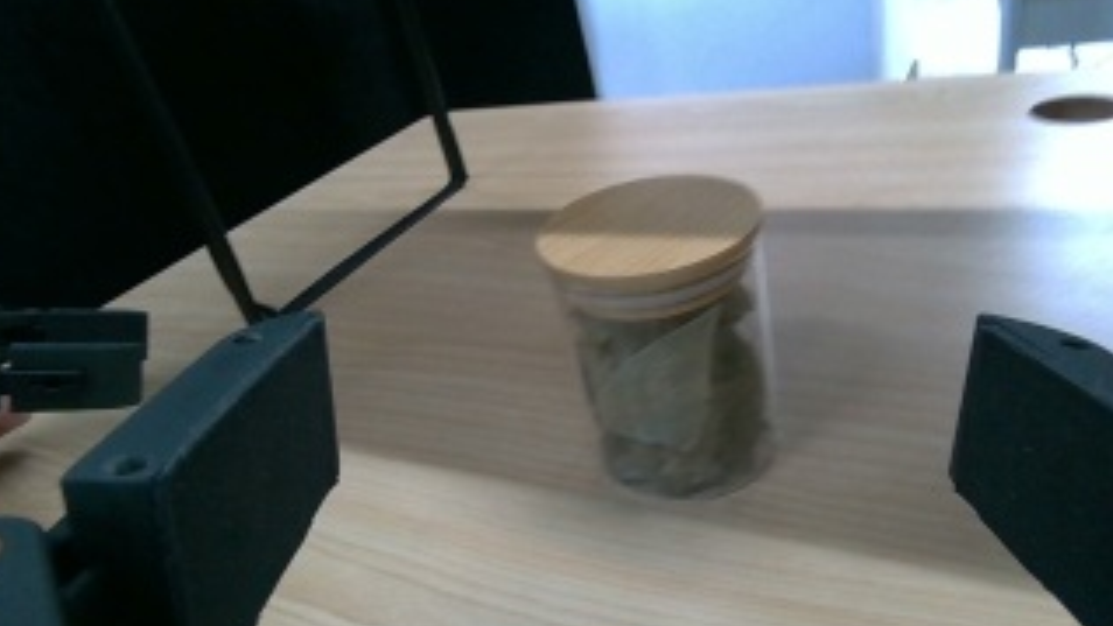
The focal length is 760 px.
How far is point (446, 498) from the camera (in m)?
0.27
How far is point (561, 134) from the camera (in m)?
0.61
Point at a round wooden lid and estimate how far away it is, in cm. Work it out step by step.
Pixel: (642, 239)
Edge pixels: (537, 250), (759, 222)
Apparent size = sqrt((759 - 537)**2 + (250 - 222)**2) = 224 px
True size ~ 6.4 cm
Depth = focal length * true size / apparent size = 760 * 6.4 / 224 = 21.7 cm
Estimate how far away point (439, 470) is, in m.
0.28
